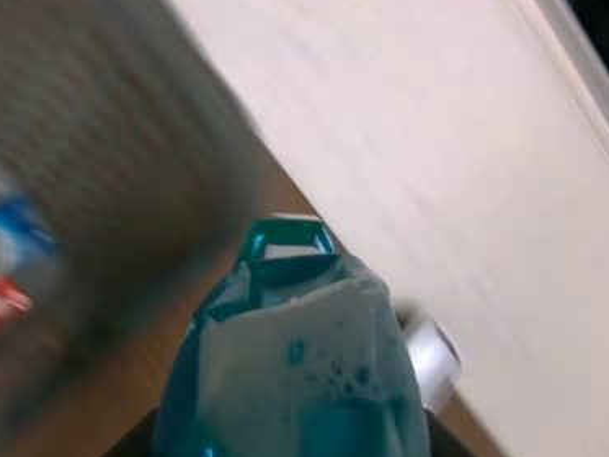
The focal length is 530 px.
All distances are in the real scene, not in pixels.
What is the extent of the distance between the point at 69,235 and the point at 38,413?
0.15 meters

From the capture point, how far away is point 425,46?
556mm

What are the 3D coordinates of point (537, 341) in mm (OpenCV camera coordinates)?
(303, 148, 695)

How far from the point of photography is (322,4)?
58.1cm

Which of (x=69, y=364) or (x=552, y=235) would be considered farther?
(x=552, y=235)

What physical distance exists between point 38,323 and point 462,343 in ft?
1.84

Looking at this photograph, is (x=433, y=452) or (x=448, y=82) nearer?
(x=433, y=452)

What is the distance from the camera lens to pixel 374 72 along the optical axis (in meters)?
0.60

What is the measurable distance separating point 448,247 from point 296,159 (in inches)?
8.95

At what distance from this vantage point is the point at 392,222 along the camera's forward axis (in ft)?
2.29

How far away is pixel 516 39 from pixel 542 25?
0.02 m

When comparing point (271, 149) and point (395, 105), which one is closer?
point (395, 105)

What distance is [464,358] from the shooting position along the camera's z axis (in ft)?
2.54

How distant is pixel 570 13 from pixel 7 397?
0.60 m

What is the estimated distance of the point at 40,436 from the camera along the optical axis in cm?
43.5

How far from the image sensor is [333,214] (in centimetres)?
73.7

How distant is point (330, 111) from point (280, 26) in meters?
0.11

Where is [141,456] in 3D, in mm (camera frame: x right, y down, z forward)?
(-24, 33, 74)

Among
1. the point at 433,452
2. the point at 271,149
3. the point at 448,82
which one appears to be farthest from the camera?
the point at 271,149

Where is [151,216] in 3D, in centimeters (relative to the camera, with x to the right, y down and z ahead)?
(-11.3, -0.9, 38.7)

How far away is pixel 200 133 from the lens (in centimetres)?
34.0

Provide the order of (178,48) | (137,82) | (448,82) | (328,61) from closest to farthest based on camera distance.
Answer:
1. (178,48)
2. (137,82)
3. (448,82)
4. (328,61)

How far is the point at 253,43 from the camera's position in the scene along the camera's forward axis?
2.117ft
